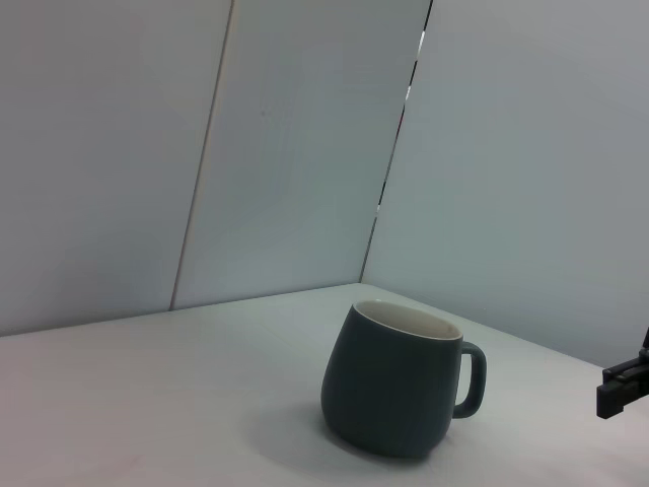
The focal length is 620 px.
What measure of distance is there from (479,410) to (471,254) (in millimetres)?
416

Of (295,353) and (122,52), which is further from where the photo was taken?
(295,353)

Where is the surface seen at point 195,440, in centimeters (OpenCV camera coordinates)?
(-7.9, 12.5, 40.0)

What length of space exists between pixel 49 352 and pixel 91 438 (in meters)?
0.122

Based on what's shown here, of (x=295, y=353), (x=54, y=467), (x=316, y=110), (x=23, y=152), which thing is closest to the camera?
(x=54, y=467)

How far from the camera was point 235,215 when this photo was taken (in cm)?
67.4

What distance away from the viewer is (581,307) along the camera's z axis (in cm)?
88.8

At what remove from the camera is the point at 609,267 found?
2.849 ft

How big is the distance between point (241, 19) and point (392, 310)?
319 millimetres

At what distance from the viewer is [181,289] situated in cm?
63.1

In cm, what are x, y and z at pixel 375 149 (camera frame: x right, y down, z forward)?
(8.8, -14.6, 93.1)

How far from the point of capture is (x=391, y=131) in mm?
964

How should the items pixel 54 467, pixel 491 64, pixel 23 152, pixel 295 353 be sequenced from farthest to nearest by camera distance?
pixel 491 64, pixel 295 353, pixel 23 152, pixel 54 467

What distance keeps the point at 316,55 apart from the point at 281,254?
9.60 inches

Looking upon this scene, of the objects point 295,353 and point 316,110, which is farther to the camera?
point 316,110

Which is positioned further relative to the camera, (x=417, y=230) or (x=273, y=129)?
(x=417, y=230)

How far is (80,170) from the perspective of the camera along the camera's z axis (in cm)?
48.8

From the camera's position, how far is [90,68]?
1.549 feet

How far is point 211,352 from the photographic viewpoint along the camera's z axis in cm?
55.1

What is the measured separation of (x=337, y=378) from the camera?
0.449 m

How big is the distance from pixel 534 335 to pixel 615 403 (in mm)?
472

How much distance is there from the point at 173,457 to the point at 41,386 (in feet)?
0.373

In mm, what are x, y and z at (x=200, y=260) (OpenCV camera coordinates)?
(-122, 15, 644)
